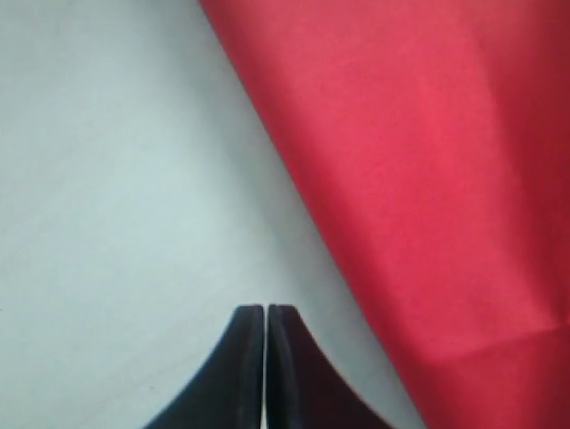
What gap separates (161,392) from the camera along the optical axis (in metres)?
0.197

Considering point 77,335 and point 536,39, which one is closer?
point 536,39

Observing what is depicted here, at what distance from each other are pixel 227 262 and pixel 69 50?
9.5 centimetres

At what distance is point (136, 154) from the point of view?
0.187 metres

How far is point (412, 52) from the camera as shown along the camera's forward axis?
0.568 ft

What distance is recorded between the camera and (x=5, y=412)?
0.659 feet

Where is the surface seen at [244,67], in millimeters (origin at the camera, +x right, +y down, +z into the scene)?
(-14, -51, 179)

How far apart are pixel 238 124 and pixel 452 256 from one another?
3.41 inches

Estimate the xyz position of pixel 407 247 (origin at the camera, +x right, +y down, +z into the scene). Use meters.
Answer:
(0.042, 0.011, 0.180)

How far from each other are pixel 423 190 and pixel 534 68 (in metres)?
0.052

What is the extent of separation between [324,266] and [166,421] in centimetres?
12.0

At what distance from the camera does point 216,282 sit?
0.191 metres

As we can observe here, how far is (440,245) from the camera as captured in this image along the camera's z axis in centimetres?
17.9

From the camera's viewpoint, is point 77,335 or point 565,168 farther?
point 77,335

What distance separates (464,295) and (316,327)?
0.052 metres

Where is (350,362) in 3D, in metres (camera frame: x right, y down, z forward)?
(0.024, 0.054, 0.191)

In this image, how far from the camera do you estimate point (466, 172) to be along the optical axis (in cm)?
17.6

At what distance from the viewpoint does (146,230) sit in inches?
7.47

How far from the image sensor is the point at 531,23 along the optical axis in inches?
6.78

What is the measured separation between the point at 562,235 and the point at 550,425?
63mm
